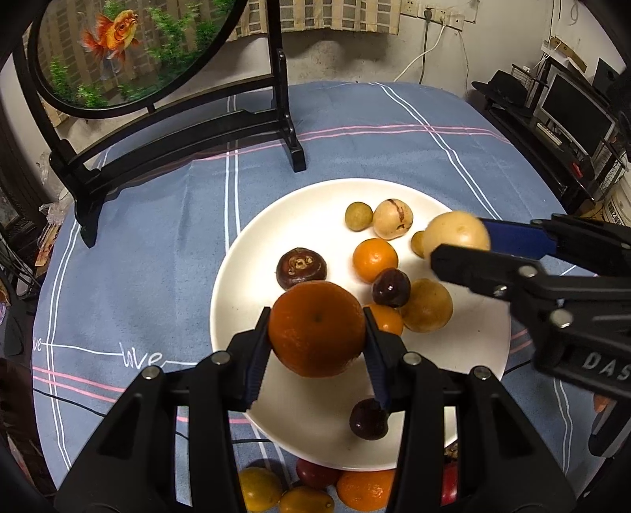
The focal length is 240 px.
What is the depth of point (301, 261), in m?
0.195
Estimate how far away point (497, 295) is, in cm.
7.1
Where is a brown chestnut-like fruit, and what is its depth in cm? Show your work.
Location: (301, 264)
Endpoints: (276, 273), (323, 259)
Apparent size = sqrt((323 - 276)**2 + (273 - 259)**2) = 49 px
True size ~ 4.0 cm
Depth = focal length * true size / apparent size = 240 * 4.0 / 49 = 19.6 cm
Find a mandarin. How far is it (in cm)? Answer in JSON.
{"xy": [316, 328], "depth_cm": 9.1}
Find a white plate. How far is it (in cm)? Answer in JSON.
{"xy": [303, 414], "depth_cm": 14.6}
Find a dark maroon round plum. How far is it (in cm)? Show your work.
Location: (391, 287)
Endpoints: (387, 305), (395, 268)
Apparent size = sqrt((395 - 387)**2 + (305 - 268)**2) = 38 px
True size ~ 2.7 cm
Depth = focal length * true size / apparent size = 240 * 2.7 / 38 = 17.1 cm
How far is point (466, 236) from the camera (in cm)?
9.6
